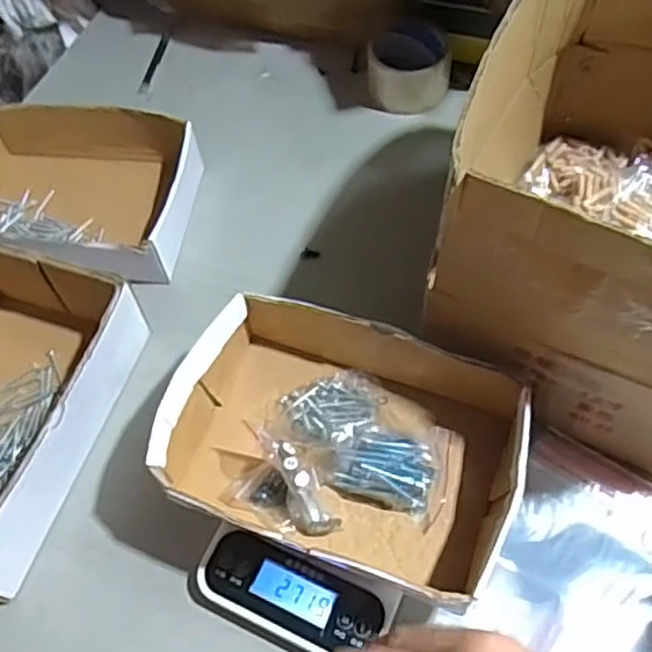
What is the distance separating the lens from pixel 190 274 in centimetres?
68.6

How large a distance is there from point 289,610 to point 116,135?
20.08 inches

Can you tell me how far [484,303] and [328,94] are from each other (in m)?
0.406

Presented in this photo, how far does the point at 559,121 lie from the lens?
0.702m

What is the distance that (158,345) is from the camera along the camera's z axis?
643 mm

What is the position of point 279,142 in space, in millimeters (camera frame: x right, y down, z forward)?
(-52, -204, 770)

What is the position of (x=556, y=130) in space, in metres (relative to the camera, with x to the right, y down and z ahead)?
(0.237, -0.201, 0.712)

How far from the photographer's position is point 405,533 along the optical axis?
0.511 m

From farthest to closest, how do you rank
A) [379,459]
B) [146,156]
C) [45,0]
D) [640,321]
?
1. [45,0]
2. [146,156]
3. [379,459]
4. [640,321]

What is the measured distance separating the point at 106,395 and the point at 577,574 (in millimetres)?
400

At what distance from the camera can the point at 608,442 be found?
0.539 m

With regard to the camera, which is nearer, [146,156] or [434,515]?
[434,515]

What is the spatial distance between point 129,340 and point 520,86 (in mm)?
402

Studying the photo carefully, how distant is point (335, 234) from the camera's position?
26.80 inches

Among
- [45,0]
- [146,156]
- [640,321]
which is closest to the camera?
[640,321]

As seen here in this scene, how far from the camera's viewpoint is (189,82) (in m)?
0.817

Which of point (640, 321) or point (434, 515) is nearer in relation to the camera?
point (640, 321)

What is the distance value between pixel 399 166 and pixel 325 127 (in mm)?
125

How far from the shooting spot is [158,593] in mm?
531

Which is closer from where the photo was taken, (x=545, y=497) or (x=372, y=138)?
(x=545, y=497)

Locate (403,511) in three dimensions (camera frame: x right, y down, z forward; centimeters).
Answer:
(5.8, 13.8, 51.9)

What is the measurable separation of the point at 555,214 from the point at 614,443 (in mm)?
225

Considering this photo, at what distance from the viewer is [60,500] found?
22.16 inches
